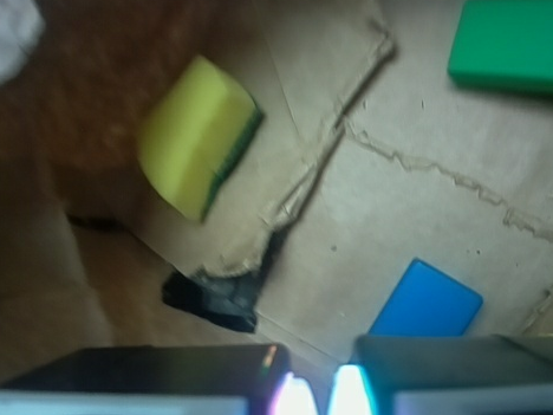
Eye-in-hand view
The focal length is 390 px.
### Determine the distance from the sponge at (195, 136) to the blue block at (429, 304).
about 11.5 cm

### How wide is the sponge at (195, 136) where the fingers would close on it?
about 4.3 cm

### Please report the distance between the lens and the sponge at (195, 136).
about 16.2 cm

